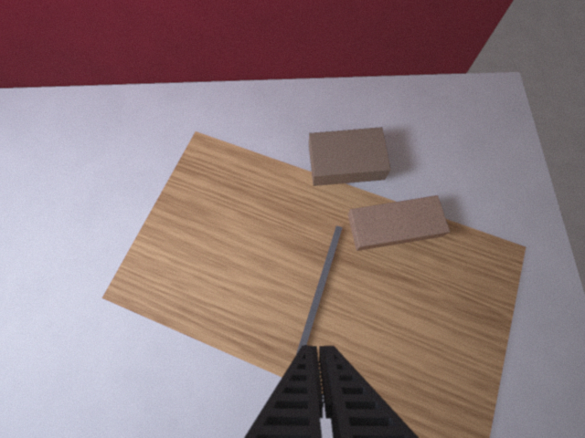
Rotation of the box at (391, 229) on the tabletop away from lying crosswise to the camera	9°
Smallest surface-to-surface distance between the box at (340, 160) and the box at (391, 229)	41 mm
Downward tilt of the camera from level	71°
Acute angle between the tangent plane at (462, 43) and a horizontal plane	90°
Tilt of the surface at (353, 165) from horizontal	0°
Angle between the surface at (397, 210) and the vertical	90°
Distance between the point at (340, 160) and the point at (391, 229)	110 mm
